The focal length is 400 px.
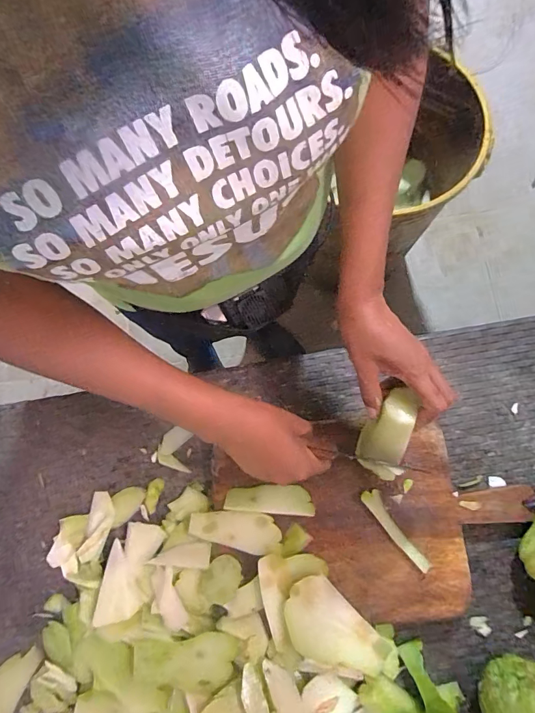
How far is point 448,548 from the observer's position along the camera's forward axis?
0.48m

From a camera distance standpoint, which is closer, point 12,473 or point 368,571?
point 368,571

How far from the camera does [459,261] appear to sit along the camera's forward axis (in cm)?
134.2

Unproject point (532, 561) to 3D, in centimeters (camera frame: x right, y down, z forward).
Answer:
(30.3, 23.5, 46.4)

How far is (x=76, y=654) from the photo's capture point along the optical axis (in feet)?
1.53

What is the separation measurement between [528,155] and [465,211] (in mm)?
314

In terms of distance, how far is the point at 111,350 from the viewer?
0.32 meters

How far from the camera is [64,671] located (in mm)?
463

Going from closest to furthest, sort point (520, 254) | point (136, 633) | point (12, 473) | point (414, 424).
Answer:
point (414, 424), point (136, 633), point (12, 473), point (520, 254)

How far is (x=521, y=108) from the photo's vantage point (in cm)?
142.8

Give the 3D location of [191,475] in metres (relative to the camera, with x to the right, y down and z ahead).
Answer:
(-0.100, 0.156, 0.529)

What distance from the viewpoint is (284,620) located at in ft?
1.44

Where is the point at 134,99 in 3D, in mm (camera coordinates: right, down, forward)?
(-53, -102, 161)

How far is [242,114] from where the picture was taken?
17.3 cm

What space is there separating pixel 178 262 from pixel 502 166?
156.1 centimetres

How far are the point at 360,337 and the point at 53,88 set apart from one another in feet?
0.98

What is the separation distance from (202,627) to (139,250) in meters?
0.45

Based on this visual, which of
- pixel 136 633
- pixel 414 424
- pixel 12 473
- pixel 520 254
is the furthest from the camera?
pixel 520 254

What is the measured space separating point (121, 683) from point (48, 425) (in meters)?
0.31

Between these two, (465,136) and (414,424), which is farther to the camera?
(465,136)

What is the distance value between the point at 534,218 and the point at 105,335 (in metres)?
1.53

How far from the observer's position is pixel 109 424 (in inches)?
21.44

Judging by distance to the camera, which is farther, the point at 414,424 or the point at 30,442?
the point at 30,442
